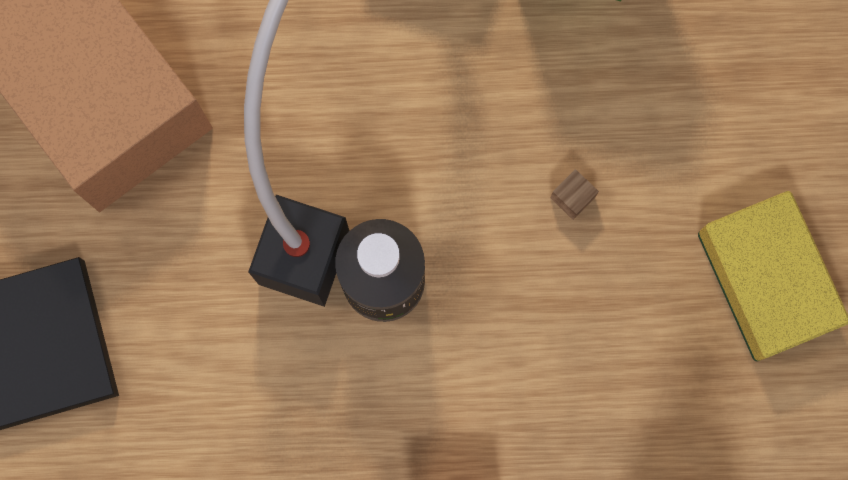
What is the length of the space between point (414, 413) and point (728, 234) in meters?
0.285

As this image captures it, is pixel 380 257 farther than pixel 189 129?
No

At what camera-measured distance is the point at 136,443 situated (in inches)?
45.99

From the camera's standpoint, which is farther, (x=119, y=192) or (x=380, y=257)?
(x=119, y=192)

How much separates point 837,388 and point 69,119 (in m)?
0.636

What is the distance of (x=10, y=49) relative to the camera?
112.8 centimetres

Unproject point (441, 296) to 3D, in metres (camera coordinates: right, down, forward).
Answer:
(0.014, 0.045, 1.187)

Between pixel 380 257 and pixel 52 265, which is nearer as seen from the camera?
pixel 380 257

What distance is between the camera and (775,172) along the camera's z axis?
47.40 inches

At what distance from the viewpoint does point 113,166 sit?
1.124 m

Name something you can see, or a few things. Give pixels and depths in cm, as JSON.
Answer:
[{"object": "sponge", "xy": [772, 276], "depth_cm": 115.0}, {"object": "cube", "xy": [574, 194], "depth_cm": 117.5}]

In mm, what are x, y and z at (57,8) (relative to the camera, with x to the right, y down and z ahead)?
(-281, -178, 1133)

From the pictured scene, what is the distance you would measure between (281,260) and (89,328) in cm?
17.1

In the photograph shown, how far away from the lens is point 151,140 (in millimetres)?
1132

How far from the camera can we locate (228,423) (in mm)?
1171

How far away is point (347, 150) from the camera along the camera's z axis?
120.8 cm

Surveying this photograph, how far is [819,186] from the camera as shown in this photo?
120.2 centimetres

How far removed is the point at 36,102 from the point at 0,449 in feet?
0.910
